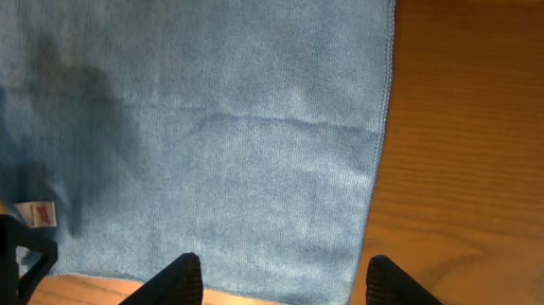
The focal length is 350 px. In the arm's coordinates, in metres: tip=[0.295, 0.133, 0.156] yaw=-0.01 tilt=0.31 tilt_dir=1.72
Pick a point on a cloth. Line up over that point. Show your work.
Cloth: at (182, 82)
Spot straight below the gripper: (294, 173)
Offset right in the picture ≈ -0.084 m
Offset up in the picture ≈ 0.068 m
Picture right, in the arm's axes = (cos(yaw), sin(yaw)) = (cos(-0.01), sin(-0.01)) = (1.000, -0.010)
Picture up, in the arm's axes = (-sin(yaw), cos(yaw)) = (0.010, 1.000)
Move = offset right × picture right + offset up × picture up = -0.084 × (1.000, -0.010) + 0.068 × (0.010, 1.000) = (-0.083, 0.069) m
New position = tip + move = (0.295, 0.133) + (-0.083, 0.069) = (0.212, 0.202) m
Length of the move = √((-0.083)² + 0.069²) = 0.108 m
Lined up already (within 0.02 m)? 0.108 ≥ 0.02, so no
